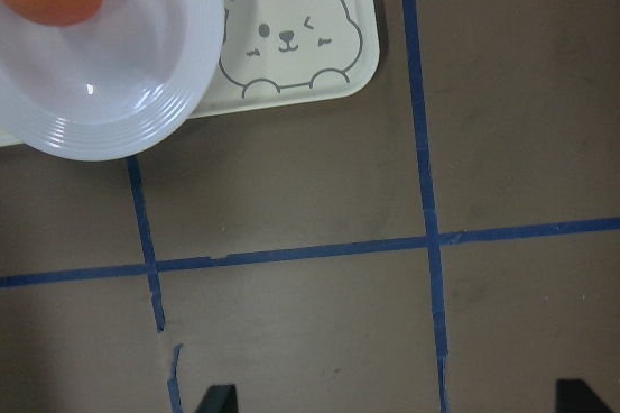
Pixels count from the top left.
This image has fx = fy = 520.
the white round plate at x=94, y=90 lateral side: Left.
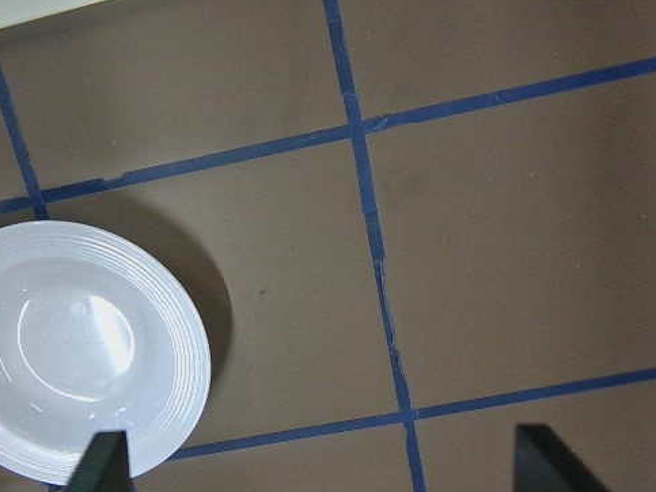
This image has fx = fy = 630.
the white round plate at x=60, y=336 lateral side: Left.
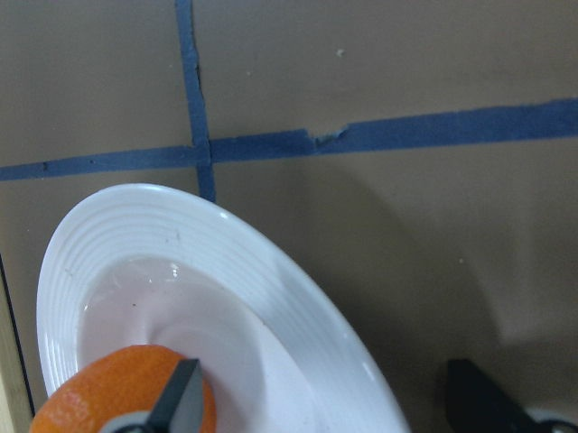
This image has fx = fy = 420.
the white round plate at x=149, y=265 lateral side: Left.
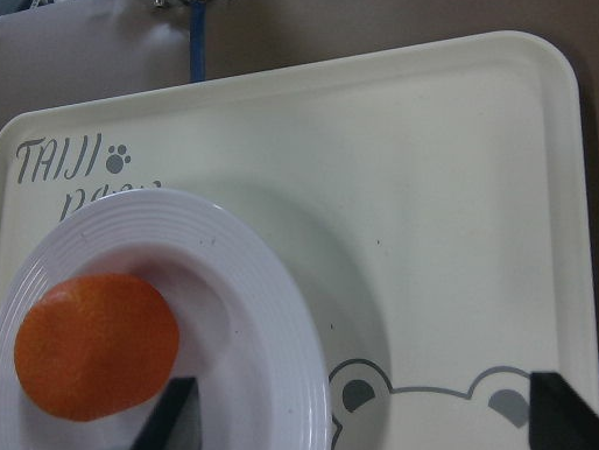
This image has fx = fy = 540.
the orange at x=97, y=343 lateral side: Left.
